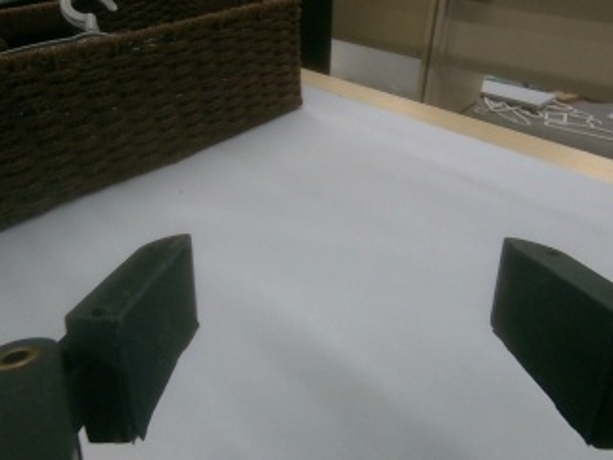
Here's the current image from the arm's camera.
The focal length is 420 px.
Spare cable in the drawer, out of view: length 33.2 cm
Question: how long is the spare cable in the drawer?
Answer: 33.2 cm

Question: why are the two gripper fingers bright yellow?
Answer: They aren't yellow; both gripper fingers are a dark, near-black colour.

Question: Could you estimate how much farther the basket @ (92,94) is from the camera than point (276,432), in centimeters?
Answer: 13.6

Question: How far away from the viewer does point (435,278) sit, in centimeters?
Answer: 27.8

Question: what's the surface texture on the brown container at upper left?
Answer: A woven, wicker-like pattern

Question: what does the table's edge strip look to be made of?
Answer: It looks like light-coloured wood.

